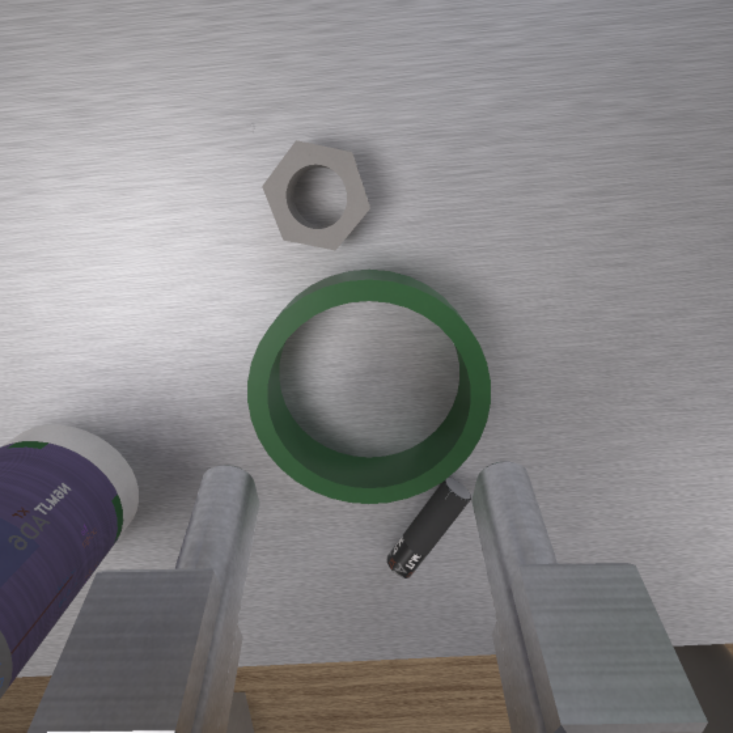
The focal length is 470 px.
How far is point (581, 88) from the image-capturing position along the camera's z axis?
163 mm

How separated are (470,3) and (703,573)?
0.881 feet

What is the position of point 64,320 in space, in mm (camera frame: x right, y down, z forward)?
(-123, -19, 193)

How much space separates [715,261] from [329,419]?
16.5 centimetres

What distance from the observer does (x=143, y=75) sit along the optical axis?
16.3 cm

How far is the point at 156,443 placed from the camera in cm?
21.1

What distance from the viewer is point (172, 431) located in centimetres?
20.9

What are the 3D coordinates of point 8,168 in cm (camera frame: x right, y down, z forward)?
(-13.1, -7.3, 17.3)

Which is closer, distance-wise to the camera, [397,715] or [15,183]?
[15,183]

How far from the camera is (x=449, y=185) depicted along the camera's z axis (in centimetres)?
17.4

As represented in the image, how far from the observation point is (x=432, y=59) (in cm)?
16.1

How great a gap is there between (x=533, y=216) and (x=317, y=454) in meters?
0.127

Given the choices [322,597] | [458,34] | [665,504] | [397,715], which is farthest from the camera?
[397,715]

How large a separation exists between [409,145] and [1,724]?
1.839 meters

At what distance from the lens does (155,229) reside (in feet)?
0.592

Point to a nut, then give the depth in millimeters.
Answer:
(286,195), 160 millimeters

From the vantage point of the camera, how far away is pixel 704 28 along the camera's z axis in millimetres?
157

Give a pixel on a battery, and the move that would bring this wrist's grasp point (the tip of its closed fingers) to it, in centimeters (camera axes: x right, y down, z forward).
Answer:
(428,528), offset (2.8, 3.8, 7.8)
